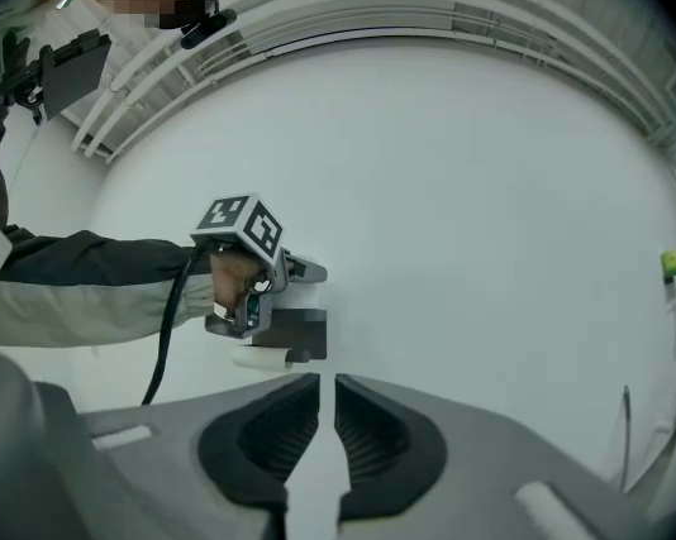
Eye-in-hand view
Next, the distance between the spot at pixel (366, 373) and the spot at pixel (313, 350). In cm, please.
11.7 cm
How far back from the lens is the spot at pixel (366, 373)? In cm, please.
34.8 cm
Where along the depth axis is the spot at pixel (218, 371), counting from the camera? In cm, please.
39.5 cm
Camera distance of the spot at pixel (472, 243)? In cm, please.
37.6 cm
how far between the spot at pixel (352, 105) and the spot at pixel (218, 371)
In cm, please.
91.2 cm
